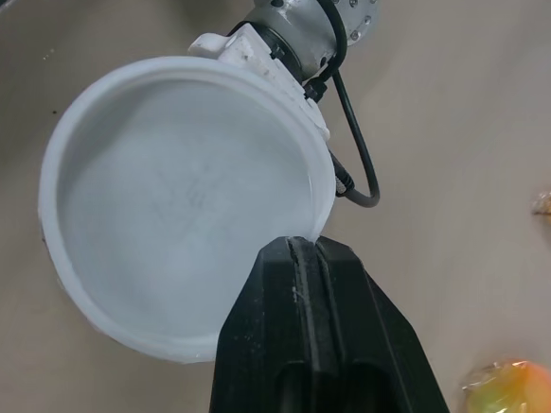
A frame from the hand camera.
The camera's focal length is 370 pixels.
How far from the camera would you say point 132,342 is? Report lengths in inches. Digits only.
3.4
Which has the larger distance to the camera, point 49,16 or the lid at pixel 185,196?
point 49,16
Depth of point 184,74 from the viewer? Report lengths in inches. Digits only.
3.4
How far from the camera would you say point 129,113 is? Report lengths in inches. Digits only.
3.5
